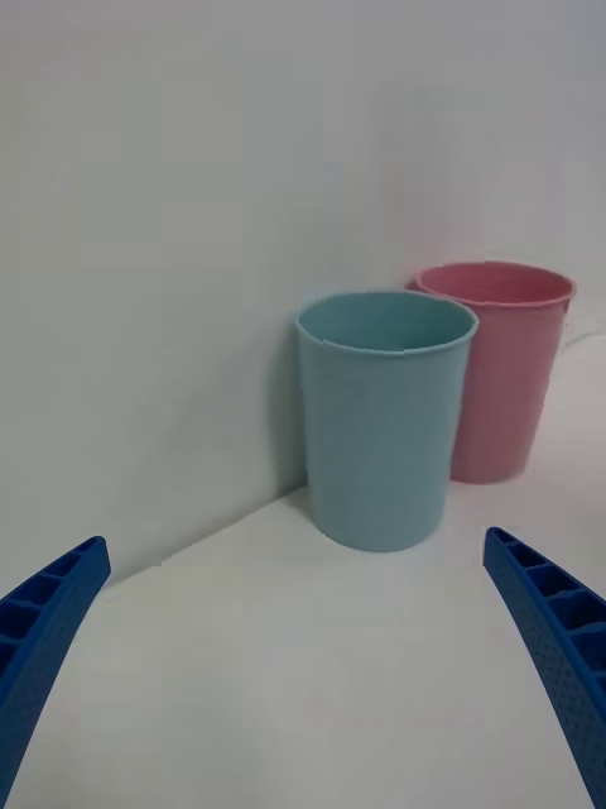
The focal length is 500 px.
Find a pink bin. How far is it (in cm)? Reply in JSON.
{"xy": [511, 355], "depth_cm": 49.8}
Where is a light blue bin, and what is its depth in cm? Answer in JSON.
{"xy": [381, 397], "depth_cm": 40.7}
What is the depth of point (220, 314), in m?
0.45
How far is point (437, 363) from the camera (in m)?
0.40
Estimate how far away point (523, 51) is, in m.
0.54
